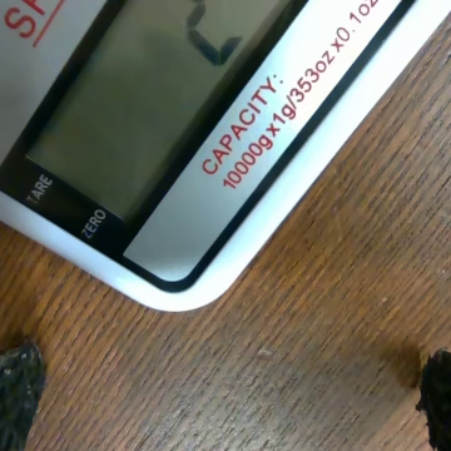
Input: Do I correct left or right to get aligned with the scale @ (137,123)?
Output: left
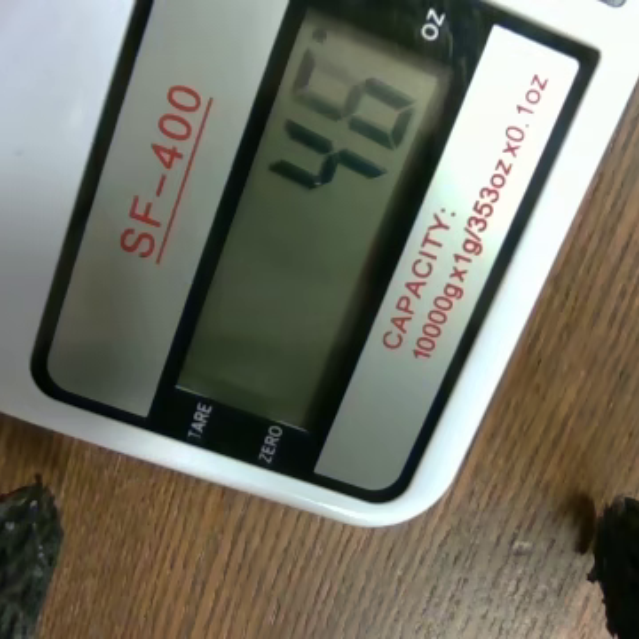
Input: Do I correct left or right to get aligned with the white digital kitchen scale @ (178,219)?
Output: left
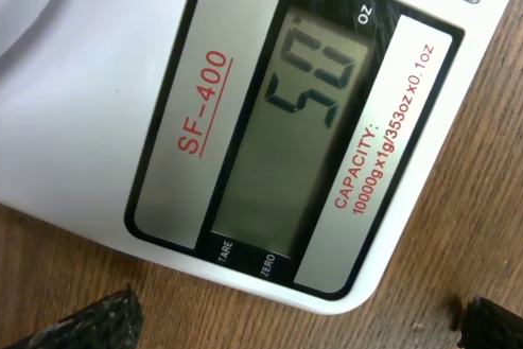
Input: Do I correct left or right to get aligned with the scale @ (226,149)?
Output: left
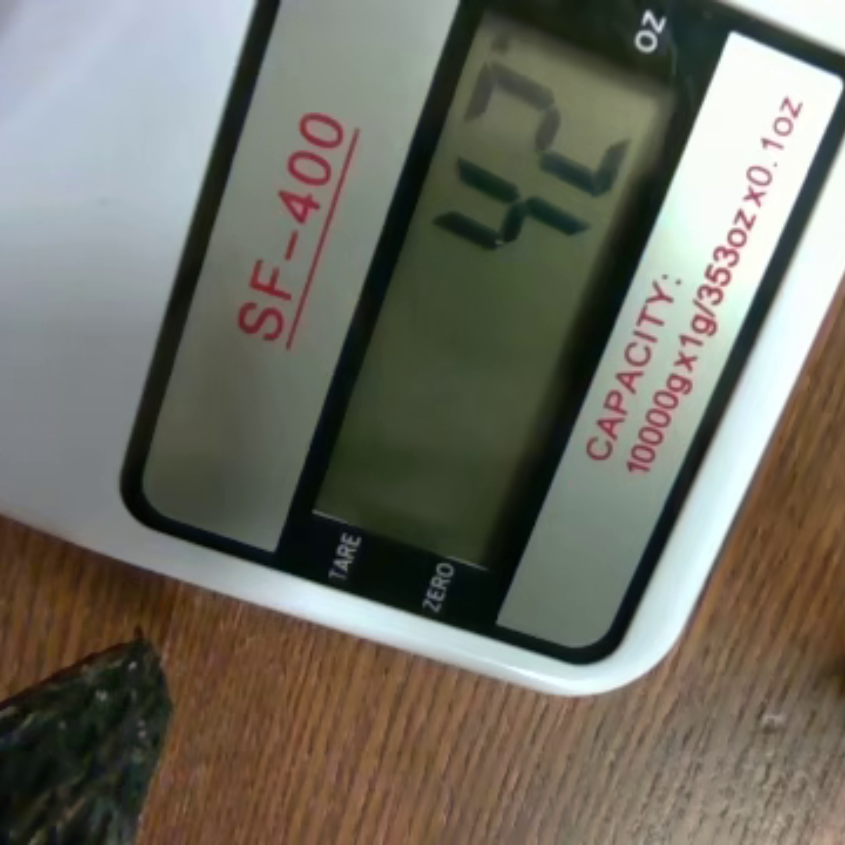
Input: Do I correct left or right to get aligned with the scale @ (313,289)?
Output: left
